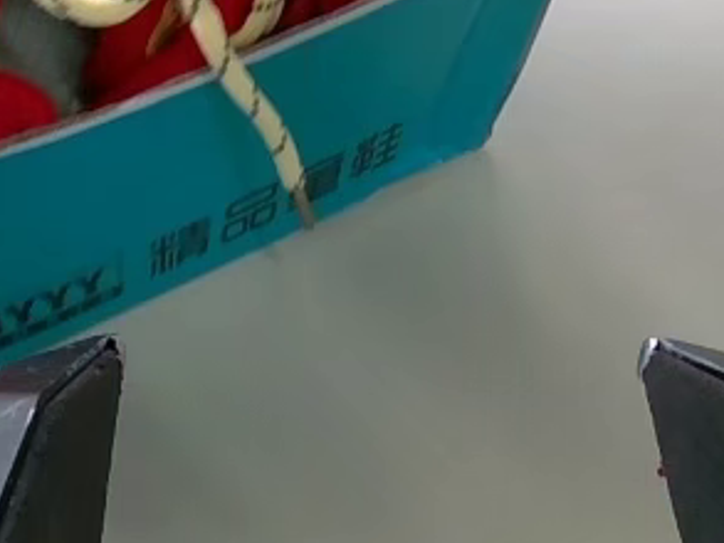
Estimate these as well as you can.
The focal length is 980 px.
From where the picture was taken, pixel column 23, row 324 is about 223 mm away.
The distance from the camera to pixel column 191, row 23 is 194 mm.
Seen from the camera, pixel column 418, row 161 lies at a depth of 276 mm.
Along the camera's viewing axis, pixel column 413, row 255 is 267 mm out.
